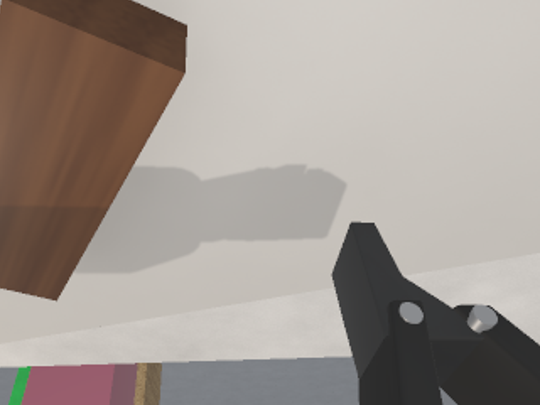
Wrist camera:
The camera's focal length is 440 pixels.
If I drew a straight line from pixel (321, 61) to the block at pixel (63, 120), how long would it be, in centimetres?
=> 6.5 centimetres
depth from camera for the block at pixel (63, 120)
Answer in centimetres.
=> 9.1 centimetres
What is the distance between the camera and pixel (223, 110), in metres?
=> 0.120 metres
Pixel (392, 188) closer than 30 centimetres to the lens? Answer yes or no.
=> yes
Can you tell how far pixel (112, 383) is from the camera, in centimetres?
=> 119.0 centimetres
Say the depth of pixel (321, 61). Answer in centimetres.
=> 11.2 centimetres
